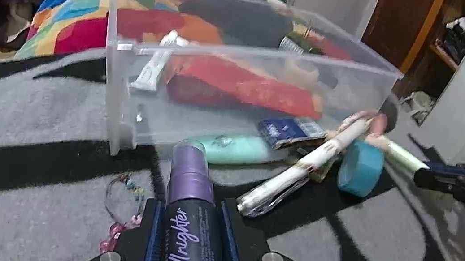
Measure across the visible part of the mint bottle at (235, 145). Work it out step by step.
Actual span ≈ 2.0 cm
Edge pixels: (235, 135), (236, 165)
Span in pixels = √((236 - 235)² + (165 - 135)²) = 30 px
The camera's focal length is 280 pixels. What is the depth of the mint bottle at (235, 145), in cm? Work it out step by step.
Depth = focal length × actual span / span in pixels = 280 × 2.0 / 30 = 18.7 cm
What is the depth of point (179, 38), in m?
0.28
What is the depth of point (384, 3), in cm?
171.8
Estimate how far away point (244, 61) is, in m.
0.15
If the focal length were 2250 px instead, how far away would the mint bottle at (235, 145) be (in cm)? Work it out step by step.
Depth = focal length × actual span / span in pixels = 2250 × 2.0 / 30 = 150.0 cm
